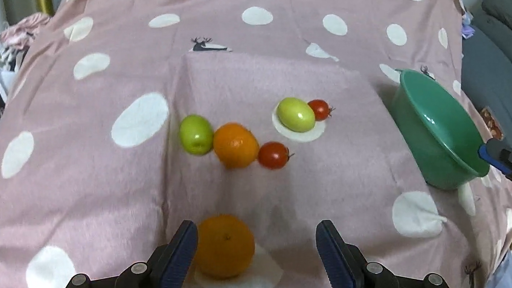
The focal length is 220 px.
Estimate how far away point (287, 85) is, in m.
0.290
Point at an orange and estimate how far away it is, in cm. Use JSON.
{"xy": [224, 252], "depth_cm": 13.6}
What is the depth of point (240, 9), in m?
0.414
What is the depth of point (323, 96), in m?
0.296
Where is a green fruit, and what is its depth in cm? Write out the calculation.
Location: (295, 114)
Endpoints: (278, 106), (314, 124)
Span in the image = √((314 - 278)² + (124 - 106)²) = 40 px
Physical span ≈ 4.6 cm
Depth = focal length × physical span / span in the image = 220 × 4.6 / 40 = 25.3 cm
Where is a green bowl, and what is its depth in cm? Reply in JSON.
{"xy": [448, 158], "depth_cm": 19.1}
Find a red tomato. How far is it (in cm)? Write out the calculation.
Location: (273, 154)
Endpoints: (259, 148), (286, 162)
Span in the image = √((286 - 259)² + (162 - 148)²) = 30 px
Physical span ≈ 2.9 cm
Depth = focal length × physical span / span in the image = 220 × 2.9 / 30 = 21.3 cm
